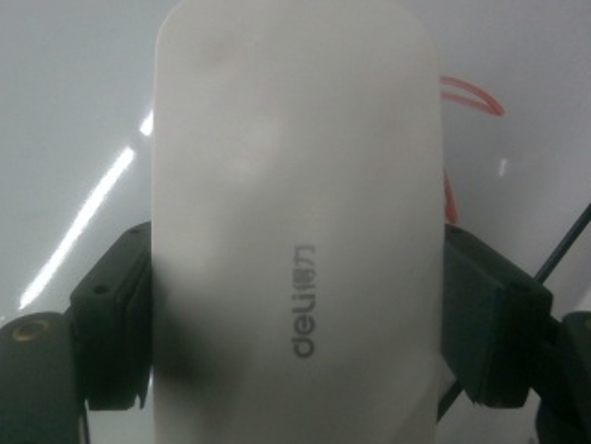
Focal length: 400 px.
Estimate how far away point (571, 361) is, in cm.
5.7
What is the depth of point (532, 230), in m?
0.12
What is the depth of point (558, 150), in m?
0.12
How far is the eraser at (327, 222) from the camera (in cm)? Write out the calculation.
Actual span ≈ 6.0 cm
Endpoints: (152, 222), (442, 222)
Span in the image = 442 - 152 = 290 px
Distance from the camera = focal length * actual span / span in the image = 400 * 6.0 / 290 = 8.3 cm
